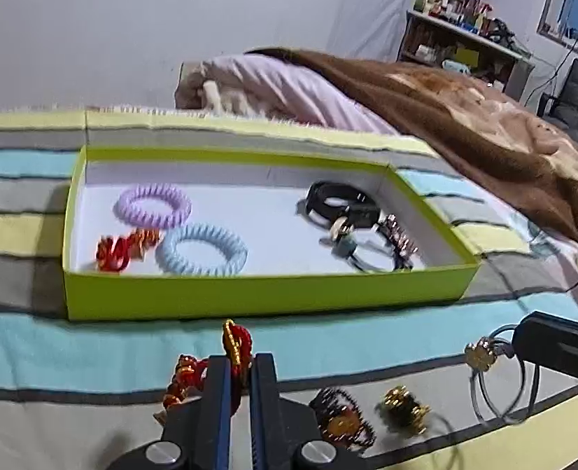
### Give me the depth of point (405, 38). In cm, please. No need to be exact. Don't use digits.
Two hundred thirty-seven centimetres

### Find a gold bead and give the pixel. Answer 'skip' if you can't see it.
(481, 355)

